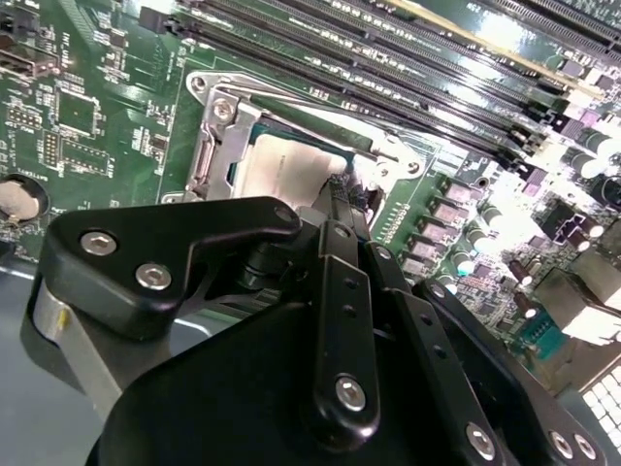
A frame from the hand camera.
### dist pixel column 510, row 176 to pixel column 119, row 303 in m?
0.160

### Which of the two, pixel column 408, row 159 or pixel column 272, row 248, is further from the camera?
pixel column 408, row 159

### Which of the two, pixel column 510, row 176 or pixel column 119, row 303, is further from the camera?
pixel column 510, row 176

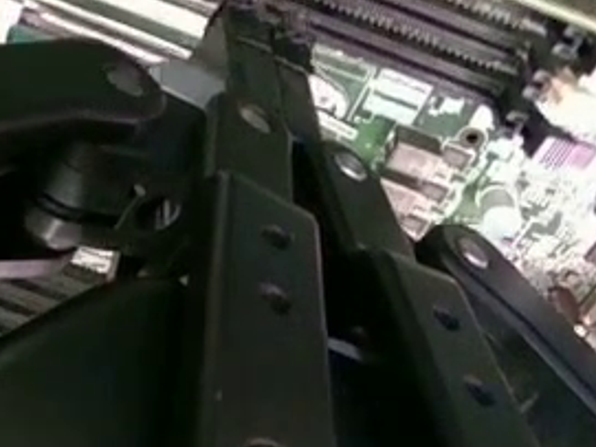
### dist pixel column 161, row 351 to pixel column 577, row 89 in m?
0.109

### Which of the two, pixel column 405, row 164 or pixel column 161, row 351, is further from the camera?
pixel column 405, row 164

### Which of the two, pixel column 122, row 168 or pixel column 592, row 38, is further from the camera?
pixel column 592, row 38

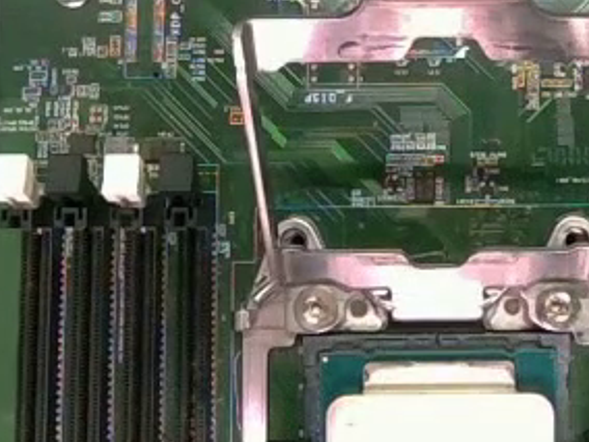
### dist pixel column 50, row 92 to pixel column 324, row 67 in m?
0.056

